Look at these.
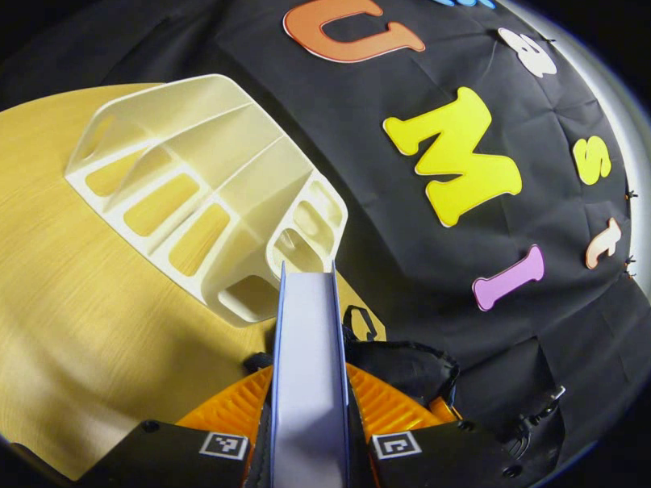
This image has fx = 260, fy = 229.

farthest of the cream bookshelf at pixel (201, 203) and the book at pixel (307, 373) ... The cream bookshelf
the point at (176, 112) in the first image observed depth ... 309mm
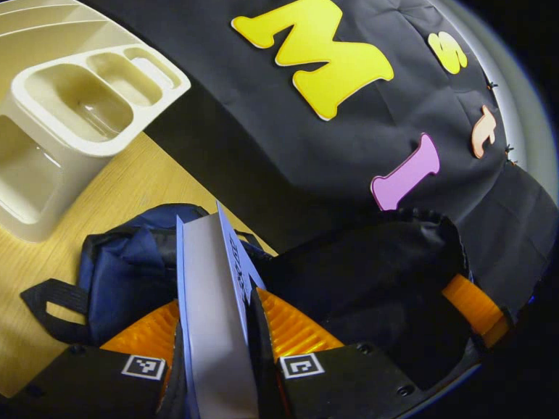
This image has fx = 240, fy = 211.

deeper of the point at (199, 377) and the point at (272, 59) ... The point at (272, 59)
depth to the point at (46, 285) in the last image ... 101mm
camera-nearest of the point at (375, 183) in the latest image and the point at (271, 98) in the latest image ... The point at (271, 98) in the latest image
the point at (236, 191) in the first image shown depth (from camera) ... 435mm
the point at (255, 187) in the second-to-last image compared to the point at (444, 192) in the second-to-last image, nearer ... The point at (255, 187) in the second-to-last image
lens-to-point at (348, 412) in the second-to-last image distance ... 83mm
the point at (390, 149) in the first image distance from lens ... 563mm
